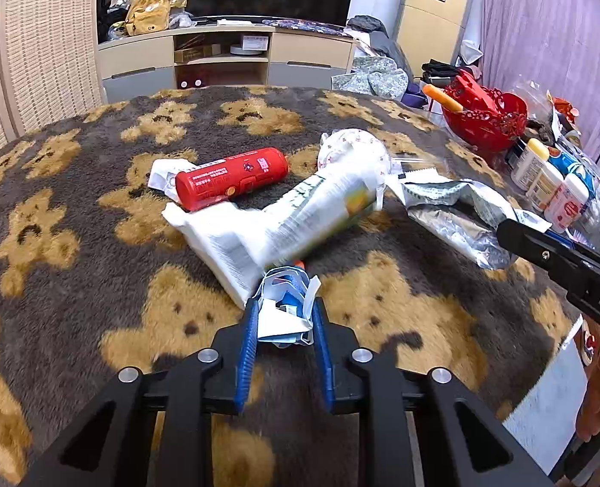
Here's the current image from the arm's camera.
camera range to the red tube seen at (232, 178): 18.4 centimeters
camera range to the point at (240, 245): 13.3 centimeters
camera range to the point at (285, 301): 12.6 centimeters
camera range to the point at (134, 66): 91.9 centimeters
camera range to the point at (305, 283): 12.8 centimeters
